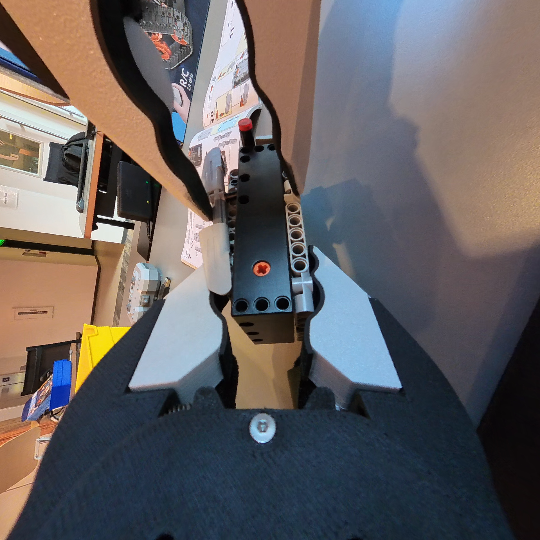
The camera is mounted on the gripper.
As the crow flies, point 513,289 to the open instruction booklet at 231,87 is 293mm.
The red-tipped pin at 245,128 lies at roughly 128mm from the camera.
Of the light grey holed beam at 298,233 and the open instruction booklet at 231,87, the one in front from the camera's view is the light grey holed beam.
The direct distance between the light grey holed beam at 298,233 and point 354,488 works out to 85mm.
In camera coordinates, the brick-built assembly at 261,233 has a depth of 105mm.
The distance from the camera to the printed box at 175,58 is 324mm.
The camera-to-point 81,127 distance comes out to 3342mm.
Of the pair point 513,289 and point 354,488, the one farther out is point 513,289.
